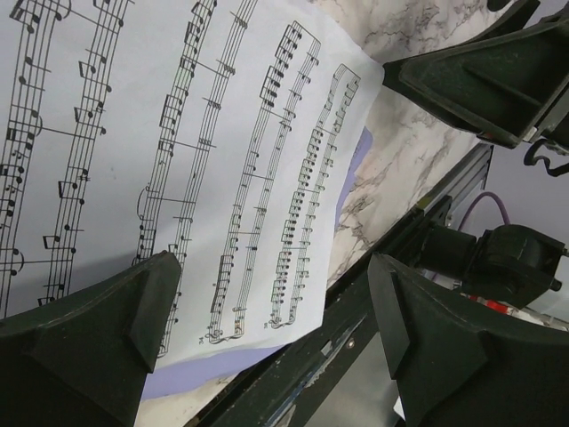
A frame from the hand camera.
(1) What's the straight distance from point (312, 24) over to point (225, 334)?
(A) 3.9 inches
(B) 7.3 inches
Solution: B
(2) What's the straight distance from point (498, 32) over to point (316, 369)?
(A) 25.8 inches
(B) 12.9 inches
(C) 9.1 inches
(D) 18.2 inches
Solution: B
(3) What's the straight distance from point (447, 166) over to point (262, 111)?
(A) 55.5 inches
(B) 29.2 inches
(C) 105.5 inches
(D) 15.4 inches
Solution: D
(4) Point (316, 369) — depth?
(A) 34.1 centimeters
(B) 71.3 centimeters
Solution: A
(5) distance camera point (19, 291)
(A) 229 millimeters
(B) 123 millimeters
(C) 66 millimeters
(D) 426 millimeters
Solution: B
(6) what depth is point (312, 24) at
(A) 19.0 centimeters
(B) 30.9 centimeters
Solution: A
